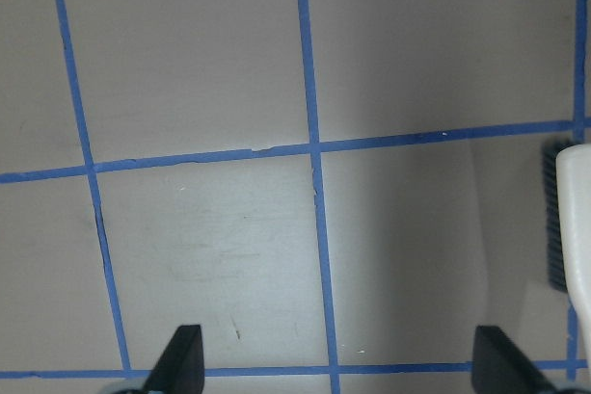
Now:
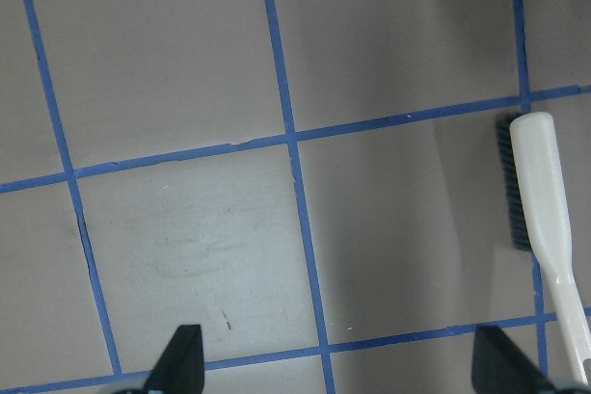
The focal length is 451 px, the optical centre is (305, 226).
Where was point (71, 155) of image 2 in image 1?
[92, 149]
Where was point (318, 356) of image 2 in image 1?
[327, 376]
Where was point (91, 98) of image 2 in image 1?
[114, 93]
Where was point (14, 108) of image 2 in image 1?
[40, 98]
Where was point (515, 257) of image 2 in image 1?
[549, 296]
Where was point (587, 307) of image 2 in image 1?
out of view
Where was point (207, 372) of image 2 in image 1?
[213, 378]
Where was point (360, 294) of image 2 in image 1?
[375, 317]
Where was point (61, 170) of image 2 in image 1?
[81, 162]
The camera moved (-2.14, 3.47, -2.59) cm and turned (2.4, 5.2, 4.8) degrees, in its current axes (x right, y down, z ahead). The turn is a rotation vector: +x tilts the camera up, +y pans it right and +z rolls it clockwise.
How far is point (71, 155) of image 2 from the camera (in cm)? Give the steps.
In image 1: (92, 149)
Lens distortion: small
Corrected for the turn = (92, 149) rotated by (-2.4, -5.2, -4.8) degrees = (36, 186)
Parallax in x = 36 − 71 = -35 px
Pixels from centre = 36 − 305 = -269 px
Depth = (focal length × move right − pixels from centre × move ahead) / parallax = (451 × (-2.14) − (-269) × (-2.59)) / (-35) = (-965.14 − 696.71) / (-35) = -1661.85 / (-35) = 47.5 cm
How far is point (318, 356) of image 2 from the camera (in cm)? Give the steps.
In image 1: (327, 376)
Lens distortion: small
Corrected for the turn = (327, 376) rotated by (-2.4, -5.2, -4.8) degrees = (300, 396)
Parallax in y = 396 − 356 = 40 px
Pixels from centre = 396 − 226 = 170 px
Depth = (focal length × move down − pixels from centre × move ahead) / parallax = (451 × 3.47 − 170 × (-2.59)) / 40 = (1564.97 − (-440.3)) / 40 = 2005.27 / 40 = 50.1 cm
